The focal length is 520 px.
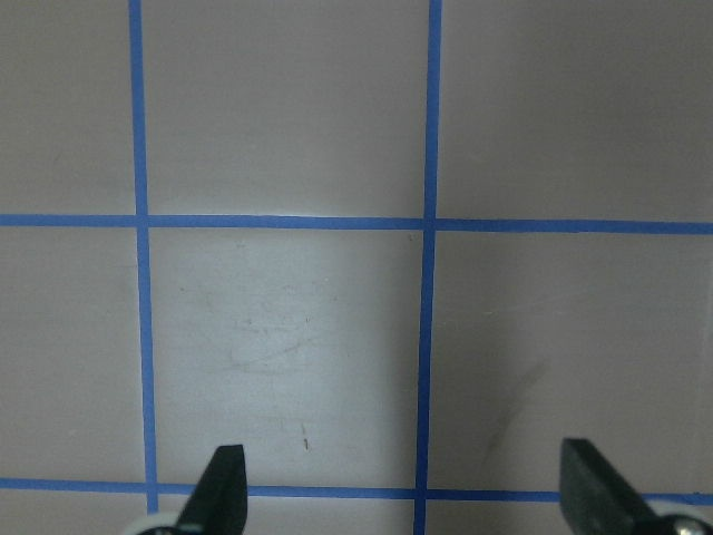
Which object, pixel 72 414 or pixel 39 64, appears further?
pixel 72 414

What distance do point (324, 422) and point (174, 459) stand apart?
13.9cm

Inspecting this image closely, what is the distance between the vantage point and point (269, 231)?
432 mm

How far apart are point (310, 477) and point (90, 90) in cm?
37.5

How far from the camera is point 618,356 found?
441mm

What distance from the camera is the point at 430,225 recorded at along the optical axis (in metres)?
0.429

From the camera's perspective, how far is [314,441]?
0.455 metres

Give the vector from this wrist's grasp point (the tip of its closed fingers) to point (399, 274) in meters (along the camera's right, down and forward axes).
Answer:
(0.021, -0.053, 0.275)

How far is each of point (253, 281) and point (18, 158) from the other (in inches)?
8.61

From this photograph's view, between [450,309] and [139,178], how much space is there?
0.922ft

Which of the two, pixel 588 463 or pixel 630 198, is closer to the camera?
pixel 588 463

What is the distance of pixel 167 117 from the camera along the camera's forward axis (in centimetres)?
42.0

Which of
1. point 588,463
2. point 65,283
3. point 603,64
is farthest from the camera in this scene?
point 65,283

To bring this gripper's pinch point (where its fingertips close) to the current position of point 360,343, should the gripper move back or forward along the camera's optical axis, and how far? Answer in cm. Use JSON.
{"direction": "forward", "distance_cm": 28.3}

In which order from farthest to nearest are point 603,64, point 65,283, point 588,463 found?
point 65,283, point 603,64, point 588,463

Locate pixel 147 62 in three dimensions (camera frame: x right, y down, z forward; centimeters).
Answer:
(-17.0, -16.6, 41.5)

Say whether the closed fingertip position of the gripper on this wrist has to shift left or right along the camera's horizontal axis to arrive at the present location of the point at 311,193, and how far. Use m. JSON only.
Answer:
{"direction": "left", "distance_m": 0.052}

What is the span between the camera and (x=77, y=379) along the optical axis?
1.479 ft

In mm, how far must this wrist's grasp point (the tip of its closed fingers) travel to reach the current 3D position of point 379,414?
299

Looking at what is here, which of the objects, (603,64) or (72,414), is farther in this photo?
(72,414)

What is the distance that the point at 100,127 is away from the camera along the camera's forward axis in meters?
0.423

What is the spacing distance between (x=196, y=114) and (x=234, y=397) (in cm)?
24.1

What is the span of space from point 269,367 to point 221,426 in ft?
0.227

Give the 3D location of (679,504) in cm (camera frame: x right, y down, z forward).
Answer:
(28.5, 20.9, 45.8)

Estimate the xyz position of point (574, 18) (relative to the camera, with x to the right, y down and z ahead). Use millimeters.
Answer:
(169, -198, 407)

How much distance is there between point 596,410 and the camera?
1.468ft

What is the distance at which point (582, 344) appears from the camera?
1.444 feet
